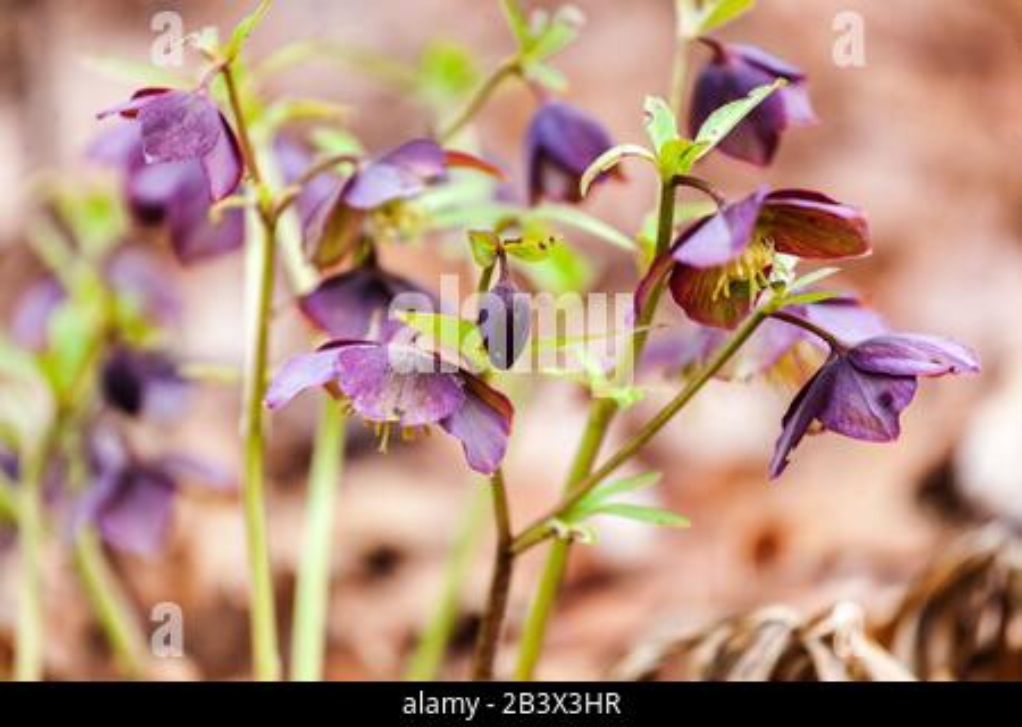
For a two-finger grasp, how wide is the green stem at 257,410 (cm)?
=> 0.4
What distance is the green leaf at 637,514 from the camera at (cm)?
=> 45.7
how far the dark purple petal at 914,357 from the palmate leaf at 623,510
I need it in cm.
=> 6.8
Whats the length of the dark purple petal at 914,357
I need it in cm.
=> 2.5
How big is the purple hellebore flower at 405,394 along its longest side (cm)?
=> 4.5
